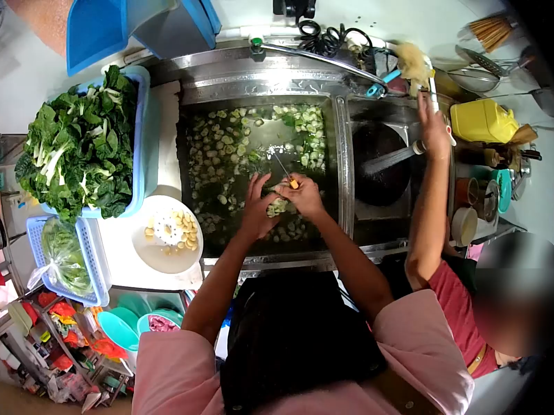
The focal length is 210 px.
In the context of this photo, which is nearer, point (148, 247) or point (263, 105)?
point (148, 247)

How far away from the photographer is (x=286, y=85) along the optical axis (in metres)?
0.524

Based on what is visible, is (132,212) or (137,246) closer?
(132,212)

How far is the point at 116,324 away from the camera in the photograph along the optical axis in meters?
0.652

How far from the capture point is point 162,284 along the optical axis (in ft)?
1.881

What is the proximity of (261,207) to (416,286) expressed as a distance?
1.369 ft

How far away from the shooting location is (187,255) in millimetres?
554

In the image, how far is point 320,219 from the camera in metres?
0.476

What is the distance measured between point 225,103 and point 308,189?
41.4cm

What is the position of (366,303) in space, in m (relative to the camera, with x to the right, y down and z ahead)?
(0.195, 0.201, 0.392)

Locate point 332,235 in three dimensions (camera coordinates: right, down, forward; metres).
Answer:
(0.123, 0.061, 0.457)

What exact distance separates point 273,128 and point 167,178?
44.4 centimetres

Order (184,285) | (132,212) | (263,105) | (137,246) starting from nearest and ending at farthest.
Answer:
(132,212)
(137,246)
(184,285)
(263,105)

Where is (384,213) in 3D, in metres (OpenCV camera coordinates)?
(0.486, 0.026, 0.875)

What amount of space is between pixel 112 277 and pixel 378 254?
0.936 metres

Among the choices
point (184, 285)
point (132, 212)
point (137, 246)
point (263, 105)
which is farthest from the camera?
point (263, 105)

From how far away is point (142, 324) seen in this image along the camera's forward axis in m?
0.595

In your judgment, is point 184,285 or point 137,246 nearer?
point 137,246

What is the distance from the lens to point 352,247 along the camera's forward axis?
43.3 centimetres

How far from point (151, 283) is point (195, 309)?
1.089ft

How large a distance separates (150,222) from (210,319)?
13.50 inches

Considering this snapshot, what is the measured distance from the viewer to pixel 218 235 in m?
0.709

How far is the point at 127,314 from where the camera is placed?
63.3 centimetres
